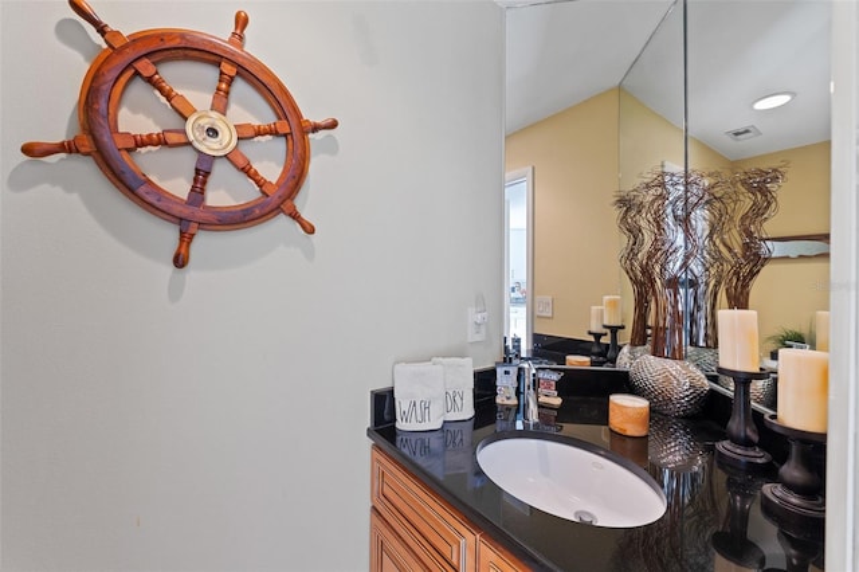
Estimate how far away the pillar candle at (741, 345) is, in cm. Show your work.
Opposite edges: (737, 309), (739, 371)
Real size ≈ 15.0 cm
Apparent size = √((739 − 737)² + (371 − 309)²) = 62 px
Focal length ≈ 380 px
Distance = focal length × real size / apparent size = 380 × 15.0 / 62 = 91.9 cm
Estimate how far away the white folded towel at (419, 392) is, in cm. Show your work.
Opposite edges: (419, 361), (419, 431)
Real size ≈ 20.9 cm
Apparent size = 431 − 361 = 70 px
Distance = focal length × real size / apparent size = 380 × 20.9 / 70 = 113.5 cm
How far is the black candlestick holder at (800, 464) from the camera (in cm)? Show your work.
Opposite edges: (801, 430), (796, 526)
Real size ≈ 18.2 cm
Apparent size = √((801 − 796)² + (526 − 430)²) = 96 px
Distance = focal length × real size / apparent size = 380 × 18.2 / 96 = 72.0 cm
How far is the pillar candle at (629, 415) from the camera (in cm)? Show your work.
Opposite edges: (629, 394), (629, 437)
Real size ≈ 12.1 cm
Apparent size = 437 − 394 = 43 px
Distance = focal length × real size / apparent size = 380 × 12.1 / 43 = 106.9 cm
